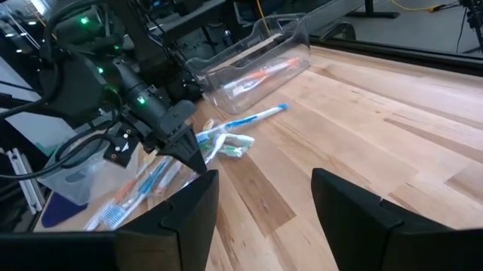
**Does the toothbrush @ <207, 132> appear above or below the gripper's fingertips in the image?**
Above

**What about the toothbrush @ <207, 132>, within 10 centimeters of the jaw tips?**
No

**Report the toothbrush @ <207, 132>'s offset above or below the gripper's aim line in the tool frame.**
9.3 centimeters down

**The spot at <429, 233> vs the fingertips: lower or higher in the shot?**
Lower

